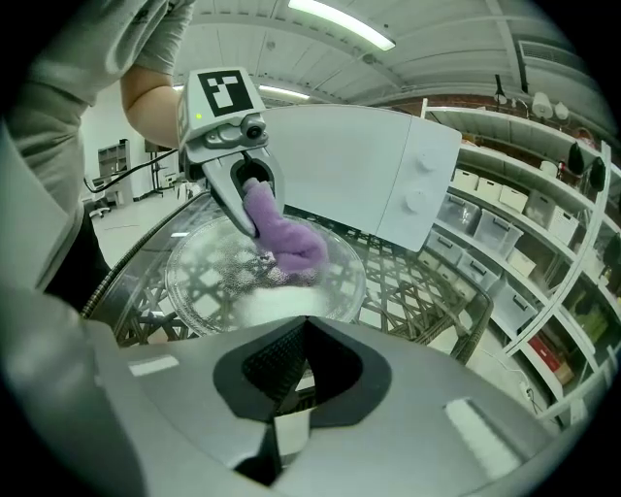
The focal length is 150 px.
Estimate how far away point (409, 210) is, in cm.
23.8
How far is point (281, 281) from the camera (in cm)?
17.9
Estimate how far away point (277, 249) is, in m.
0.153
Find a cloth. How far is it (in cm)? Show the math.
Pixel: (298, 248)
Opposite edges: (244, 196), (315, 267)
Apparent size = √((315 − 244)² + (267 − 196)²) = 100 px
True size ≈ 11.0 cm
Depth = focal length × true size ÷ apparent size = 150 × 11.0 ÷ 100 = 16.5 cm
